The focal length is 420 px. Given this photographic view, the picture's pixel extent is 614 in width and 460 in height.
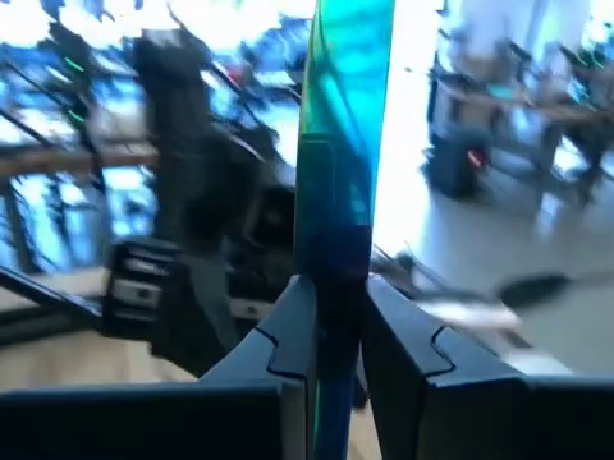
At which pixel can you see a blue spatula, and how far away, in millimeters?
(339, 142), 95 millimeters

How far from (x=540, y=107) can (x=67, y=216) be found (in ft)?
12.266

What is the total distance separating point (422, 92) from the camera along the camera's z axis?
13.279 ft

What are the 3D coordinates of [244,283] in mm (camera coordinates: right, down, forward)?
(-37, 31, 248)

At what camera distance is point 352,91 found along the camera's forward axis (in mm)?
93

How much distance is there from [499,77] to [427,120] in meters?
0.732

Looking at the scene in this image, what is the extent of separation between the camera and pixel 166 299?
212mm

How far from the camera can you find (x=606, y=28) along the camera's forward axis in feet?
12.411

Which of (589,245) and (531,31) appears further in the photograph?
(531,31)

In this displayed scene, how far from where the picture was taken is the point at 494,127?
149.83 inches

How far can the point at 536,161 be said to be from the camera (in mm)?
3656

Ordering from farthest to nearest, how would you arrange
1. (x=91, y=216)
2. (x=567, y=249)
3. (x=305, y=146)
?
(x=567, y=249)
(x=91, y=216)
(x=305, y=146)

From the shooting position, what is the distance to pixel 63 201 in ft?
8.433

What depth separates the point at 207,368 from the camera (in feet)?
0.660

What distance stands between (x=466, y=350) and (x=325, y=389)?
0.148 feet

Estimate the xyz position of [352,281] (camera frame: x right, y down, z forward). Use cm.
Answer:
(1.1, 1.2, 10.0)

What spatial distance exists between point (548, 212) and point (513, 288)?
140.6 cm

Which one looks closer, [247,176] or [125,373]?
[247,176]
